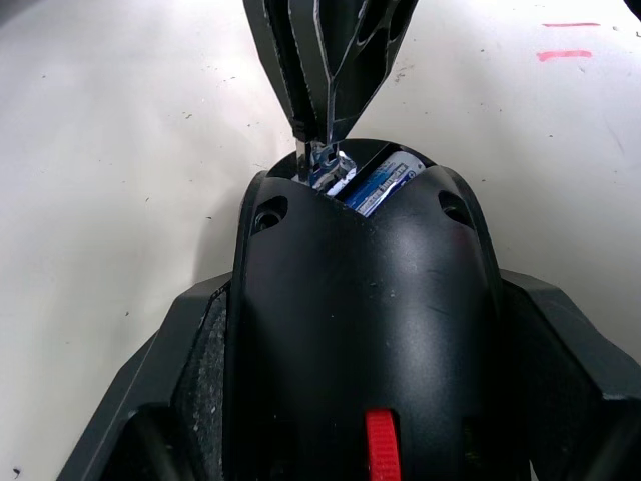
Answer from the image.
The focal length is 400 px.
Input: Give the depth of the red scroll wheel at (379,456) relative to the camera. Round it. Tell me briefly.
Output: About 6cm from the camera.
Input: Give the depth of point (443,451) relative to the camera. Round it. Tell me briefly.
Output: About 7cm from the camera.
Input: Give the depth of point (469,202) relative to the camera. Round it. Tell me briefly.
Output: About 9cm from the camera.
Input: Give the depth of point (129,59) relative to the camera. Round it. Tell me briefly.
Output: About 17cm from the camera.
